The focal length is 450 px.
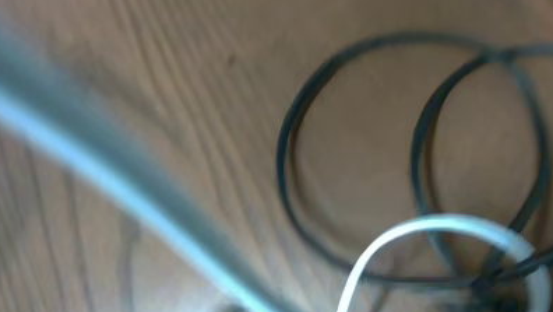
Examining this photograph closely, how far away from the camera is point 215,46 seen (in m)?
0.263

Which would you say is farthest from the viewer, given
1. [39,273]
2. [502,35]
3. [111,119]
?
[111,119]

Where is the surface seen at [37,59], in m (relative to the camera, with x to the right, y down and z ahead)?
(-0.142, -0.057, 0.294)

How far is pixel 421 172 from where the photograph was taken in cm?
20.9

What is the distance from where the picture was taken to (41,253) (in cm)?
24.9

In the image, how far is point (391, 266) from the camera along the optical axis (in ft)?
0.653

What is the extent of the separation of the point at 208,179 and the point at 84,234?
7.1cm

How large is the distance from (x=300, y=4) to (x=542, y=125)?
143 mm

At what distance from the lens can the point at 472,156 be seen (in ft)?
0.674

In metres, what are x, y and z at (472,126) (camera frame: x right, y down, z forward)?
(0.095, -0.014, 0.210)

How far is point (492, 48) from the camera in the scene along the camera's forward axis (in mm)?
221

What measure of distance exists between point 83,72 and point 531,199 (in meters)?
0.253

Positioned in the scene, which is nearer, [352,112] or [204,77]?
[352,112]

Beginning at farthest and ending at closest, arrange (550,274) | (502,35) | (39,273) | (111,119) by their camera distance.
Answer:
1. (111,119)
2. (39,273)
3. (502,35)
4. (550,274)

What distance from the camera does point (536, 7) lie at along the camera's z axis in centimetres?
22.1

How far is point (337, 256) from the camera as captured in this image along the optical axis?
20.7 cm

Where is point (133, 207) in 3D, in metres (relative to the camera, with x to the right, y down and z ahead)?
(-0.073, 0.027, 0.243)

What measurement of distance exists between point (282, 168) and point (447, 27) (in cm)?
11.3

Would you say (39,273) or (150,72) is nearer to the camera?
(39,273)

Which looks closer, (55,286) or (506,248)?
(506,248)

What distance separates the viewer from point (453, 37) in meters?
0.228

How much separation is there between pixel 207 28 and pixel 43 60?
10.3 cm

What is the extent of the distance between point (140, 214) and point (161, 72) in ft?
0.267
